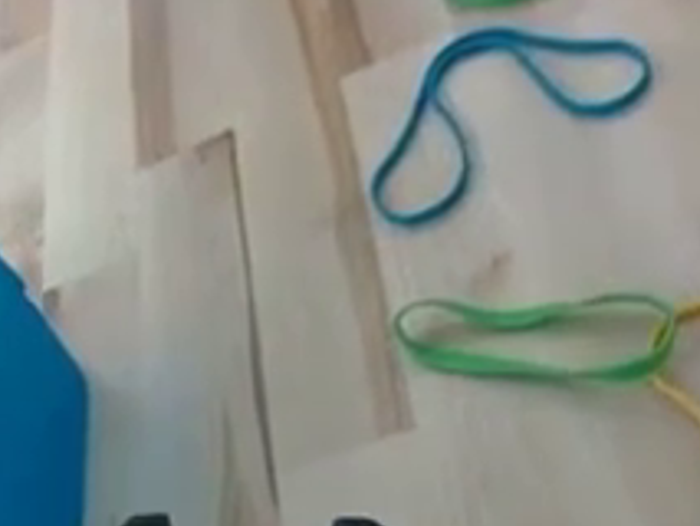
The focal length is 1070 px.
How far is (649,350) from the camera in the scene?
0.293m

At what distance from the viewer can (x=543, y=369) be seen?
300mm

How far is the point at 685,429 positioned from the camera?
278 millimetres

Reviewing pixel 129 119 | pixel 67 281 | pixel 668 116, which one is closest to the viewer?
pixel 668 116

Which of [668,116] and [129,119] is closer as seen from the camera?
[668,116]

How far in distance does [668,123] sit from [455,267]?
0.073 metres

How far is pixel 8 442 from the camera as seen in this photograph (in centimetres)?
29.5

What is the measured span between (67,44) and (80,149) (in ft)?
0.260

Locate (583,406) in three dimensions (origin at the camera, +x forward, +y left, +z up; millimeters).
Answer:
(291, -60, -38)

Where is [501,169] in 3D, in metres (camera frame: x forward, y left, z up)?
(0.351, -0.045, 0.028)

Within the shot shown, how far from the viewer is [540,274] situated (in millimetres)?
322

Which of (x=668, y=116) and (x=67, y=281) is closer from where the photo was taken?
(x=668, y=116)

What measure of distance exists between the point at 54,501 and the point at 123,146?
17.3 cm

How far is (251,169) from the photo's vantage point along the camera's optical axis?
0.398 metres

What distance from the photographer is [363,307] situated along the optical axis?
0.339m

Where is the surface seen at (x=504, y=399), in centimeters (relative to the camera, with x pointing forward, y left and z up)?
(30.1, -4.1, -3.8)

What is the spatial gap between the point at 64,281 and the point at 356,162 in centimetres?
12.1

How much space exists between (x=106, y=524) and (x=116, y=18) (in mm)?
263

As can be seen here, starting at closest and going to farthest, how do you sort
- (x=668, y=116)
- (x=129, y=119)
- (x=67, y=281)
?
(x=668, y=116) → (x=67, y=281) → (x=129, y=119)

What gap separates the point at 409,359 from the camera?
0.320m

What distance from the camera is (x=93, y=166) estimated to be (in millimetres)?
438

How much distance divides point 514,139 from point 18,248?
7.90 inches
